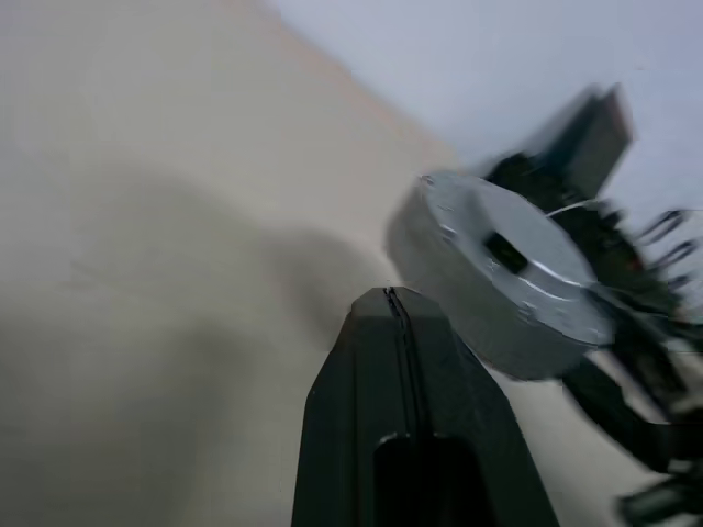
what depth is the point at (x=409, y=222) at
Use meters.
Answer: 0.126 meters from the camera.
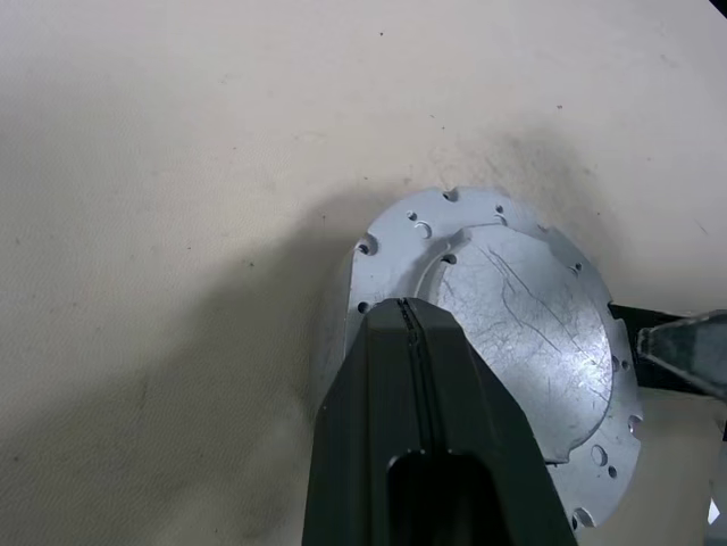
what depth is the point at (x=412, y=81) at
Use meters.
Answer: 0.190 meters from the camera.
